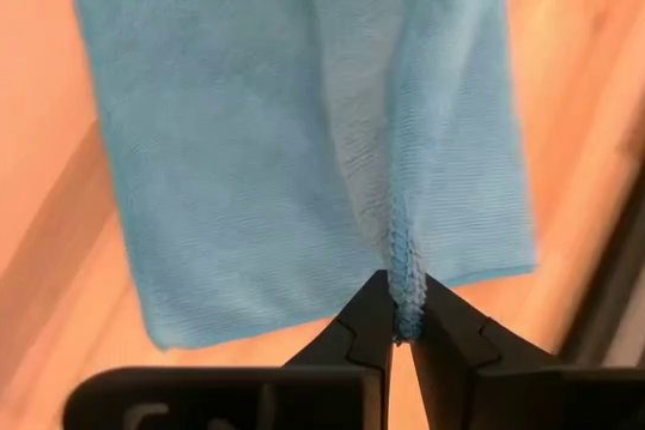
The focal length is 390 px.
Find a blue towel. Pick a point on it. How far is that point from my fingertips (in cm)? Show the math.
Where the fingertips would meet: pixel (406, 284), depth ≈ 10.9 cm
Blue towel: pixel (308, 123), depth ≈ 19.6 cm
Forward = object depth − fingertip depth = 19.6 − 10.9 = 8.7 cm
Right of the fingertips ≈ -4.1 cm
Down from the fingertips ≈ -6.5 cm
Total distance = √(forward² + right² + down²) = √(8.7² + (-4.1)² + (-6.5)²) = 11.6 cm
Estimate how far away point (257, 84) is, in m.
0.193
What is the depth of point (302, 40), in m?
0.196
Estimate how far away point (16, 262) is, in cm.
17.6
